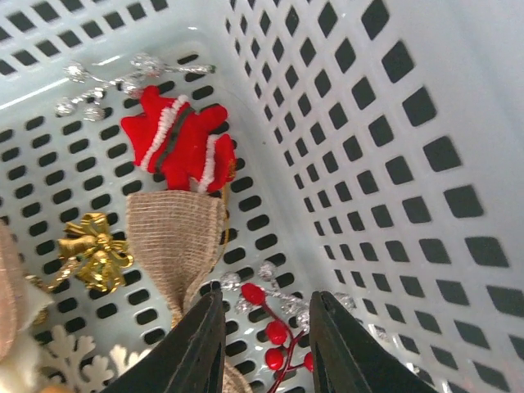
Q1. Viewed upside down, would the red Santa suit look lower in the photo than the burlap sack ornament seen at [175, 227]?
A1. yes

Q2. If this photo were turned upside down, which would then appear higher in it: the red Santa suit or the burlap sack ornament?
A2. the burlap sack ornament

